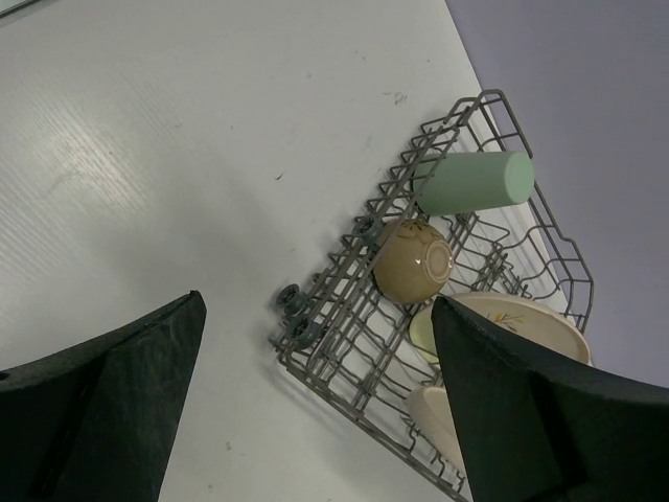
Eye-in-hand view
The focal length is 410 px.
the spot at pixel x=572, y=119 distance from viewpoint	60 cm.
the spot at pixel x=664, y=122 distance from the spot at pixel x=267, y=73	52 cm.
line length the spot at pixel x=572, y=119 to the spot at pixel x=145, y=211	60 cm.
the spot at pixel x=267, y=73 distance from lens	42 cm.
